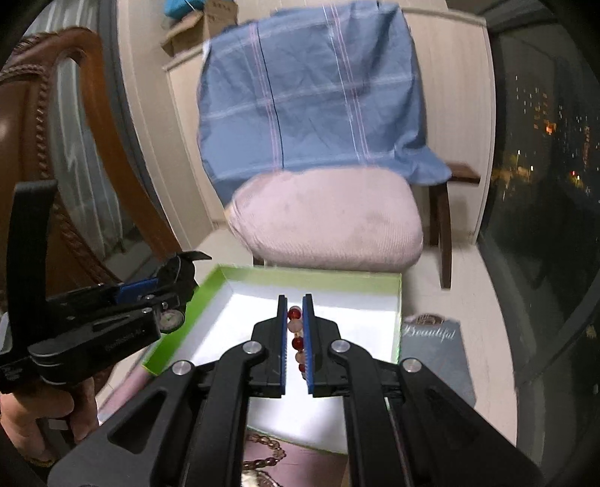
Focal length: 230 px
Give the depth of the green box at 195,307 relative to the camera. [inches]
Roughly 12.3 inches.
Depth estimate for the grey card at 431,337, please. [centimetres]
The depth is 24.6 centimetres.
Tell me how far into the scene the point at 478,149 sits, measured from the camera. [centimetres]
Close to 68.6 centimetres.
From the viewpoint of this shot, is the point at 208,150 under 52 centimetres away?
no
